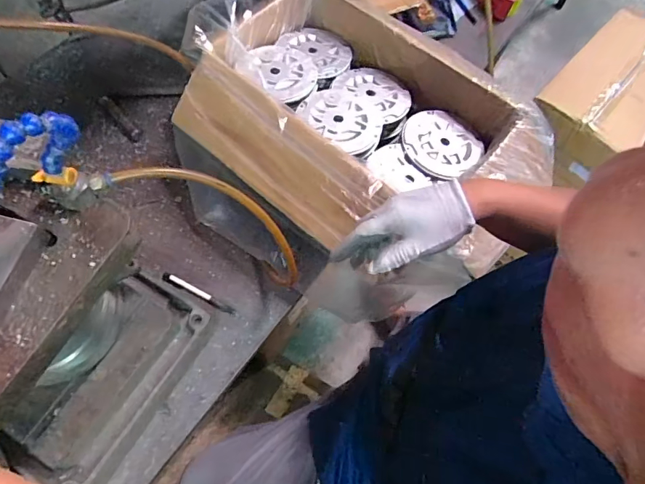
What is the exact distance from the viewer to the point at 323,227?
0.627 metres

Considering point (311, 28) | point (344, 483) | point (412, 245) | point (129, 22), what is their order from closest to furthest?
point (412, 245) → point (344, 483) → point (311, 28) → point (129, 22)

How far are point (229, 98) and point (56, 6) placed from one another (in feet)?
1.864

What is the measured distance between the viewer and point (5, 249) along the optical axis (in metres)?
0.391

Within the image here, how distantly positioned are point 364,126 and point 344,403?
16.19 inches

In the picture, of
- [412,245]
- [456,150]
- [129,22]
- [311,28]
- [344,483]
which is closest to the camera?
[412,245]

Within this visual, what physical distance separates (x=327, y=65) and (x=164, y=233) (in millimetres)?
414

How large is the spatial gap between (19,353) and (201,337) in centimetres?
32.8

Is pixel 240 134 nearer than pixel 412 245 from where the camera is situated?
No

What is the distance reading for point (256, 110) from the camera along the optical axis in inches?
25.08

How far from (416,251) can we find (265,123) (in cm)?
32.1

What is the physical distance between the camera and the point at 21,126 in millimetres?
299

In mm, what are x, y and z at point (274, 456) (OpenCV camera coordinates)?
(-66, 298, 604)

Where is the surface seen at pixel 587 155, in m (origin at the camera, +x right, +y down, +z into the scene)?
(0.596, -0.195, 0.975)

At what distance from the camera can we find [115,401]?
1.957ft

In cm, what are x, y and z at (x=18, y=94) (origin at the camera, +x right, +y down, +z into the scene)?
(-63.8, -31.0, 91.2)

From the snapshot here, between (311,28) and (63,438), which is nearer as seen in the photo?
(63,438)

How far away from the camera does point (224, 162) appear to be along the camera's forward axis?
2.240 feet

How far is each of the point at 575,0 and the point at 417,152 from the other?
175.8 cm

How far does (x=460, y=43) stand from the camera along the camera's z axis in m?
0.984

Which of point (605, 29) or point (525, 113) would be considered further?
point (605, 29)

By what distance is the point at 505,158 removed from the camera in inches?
24.42

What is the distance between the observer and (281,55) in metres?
0.749
